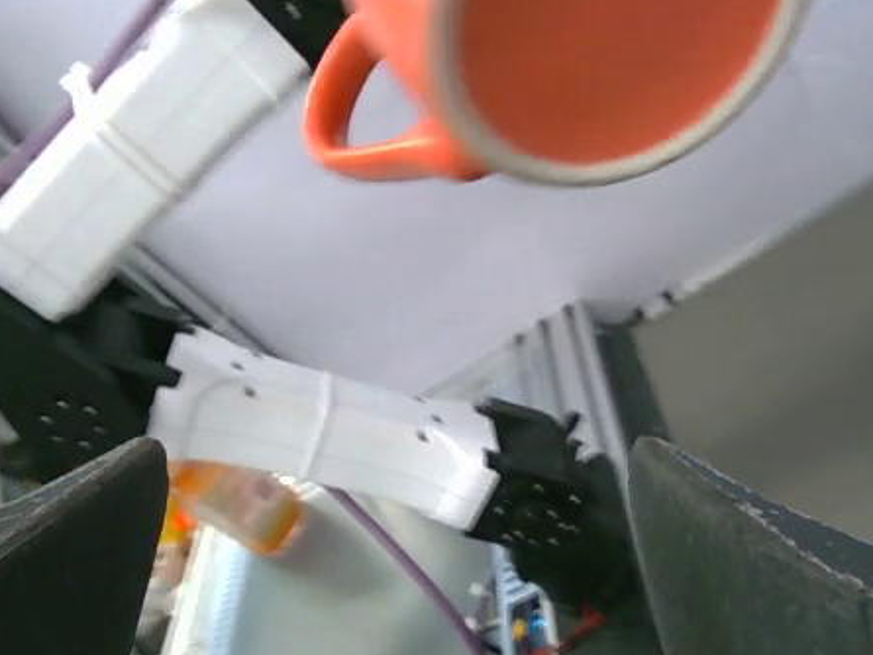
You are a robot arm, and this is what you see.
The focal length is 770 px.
fingertip advance needed to reach the orange mug: 25 millimeters
side shift to align with the orange mug: Right: 27 millimeters
